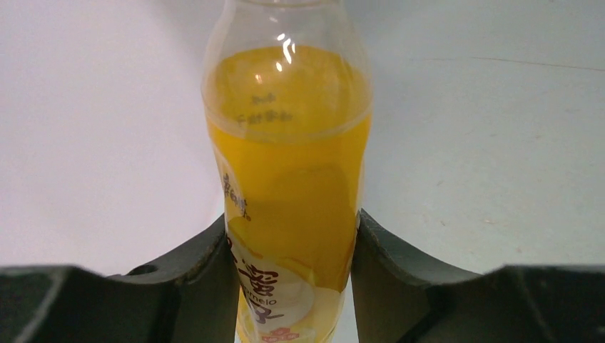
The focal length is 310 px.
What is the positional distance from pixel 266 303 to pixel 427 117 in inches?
10.61

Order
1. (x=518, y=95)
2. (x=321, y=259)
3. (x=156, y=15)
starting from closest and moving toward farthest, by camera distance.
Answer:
(x=321, y=259) → (x=518, y=95) → (x=156, y=15)

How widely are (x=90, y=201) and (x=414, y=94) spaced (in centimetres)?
64.1

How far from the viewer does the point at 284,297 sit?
103 millimetres

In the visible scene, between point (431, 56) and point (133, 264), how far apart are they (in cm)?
75.5

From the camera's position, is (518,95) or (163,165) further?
(163,165)

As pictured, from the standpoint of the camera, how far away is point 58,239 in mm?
626

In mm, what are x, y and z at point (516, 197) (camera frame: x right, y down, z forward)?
(163, 20, 234)

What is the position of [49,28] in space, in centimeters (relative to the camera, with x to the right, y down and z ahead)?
(-40.1, -22.6, 47.8)

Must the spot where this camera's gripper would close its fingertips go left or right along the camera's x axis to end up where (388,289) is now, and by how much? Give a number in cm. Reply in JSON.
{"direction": "right", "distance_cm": 2.2}

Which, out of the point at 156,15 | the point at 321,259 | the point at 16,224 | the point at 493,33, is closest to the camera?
the point at 321,259

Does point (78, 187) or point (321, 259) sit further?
point (78, 187)

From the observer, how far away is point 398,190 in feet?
1.063

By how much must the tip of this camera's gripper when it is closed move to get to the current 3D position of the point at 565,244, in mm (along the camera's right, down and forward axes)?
(179, 31, 56)

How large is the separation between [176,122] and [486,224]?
0.571m

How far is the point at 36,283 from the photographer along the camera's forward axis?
34mm

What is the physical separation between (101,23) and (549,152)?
0.629 m

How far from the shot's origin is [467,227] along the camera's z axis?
25.9 cm

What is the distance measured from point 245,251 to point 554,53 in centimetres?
27.7

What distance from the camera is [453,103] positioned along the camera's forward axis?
293 millimetres

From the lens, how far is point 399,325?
64mm

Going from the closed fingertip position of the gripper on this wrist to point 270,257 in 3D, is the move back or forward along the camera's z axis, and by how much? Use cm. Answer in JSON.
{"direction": "back", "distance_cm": 5.6}

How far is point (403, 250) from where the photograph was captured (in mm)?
88

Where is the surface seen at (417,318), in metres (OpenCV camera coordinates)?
(0.020, 0.026, 0.054)

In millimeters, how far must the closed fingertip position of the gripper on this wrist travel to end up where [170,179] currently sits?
595

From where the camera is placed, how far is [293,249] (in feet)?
0.304
